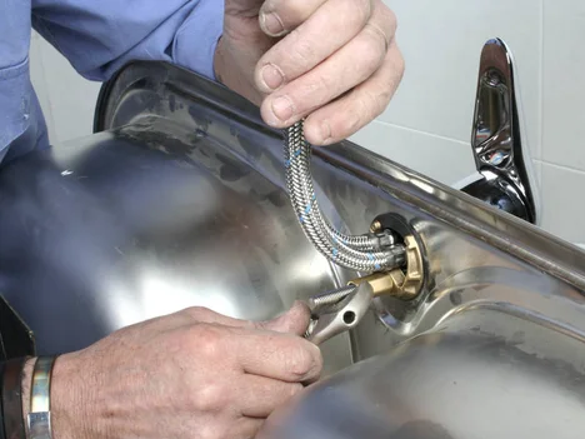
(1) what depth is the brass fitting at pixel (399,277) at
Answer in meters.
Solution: ~0.934 m.
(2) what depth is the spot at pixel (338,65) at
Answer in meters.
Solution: ~0.909 m.
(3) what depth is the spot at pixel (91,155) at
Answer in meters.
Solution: ~1.064 m.
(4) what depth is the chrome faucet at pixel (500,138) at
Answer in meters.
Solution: ~0.991 m.
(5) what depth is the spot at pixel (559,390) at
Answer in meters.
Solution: ~0.802 m.
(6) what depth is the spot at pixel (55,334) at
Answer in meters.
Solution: ~0.983 m.
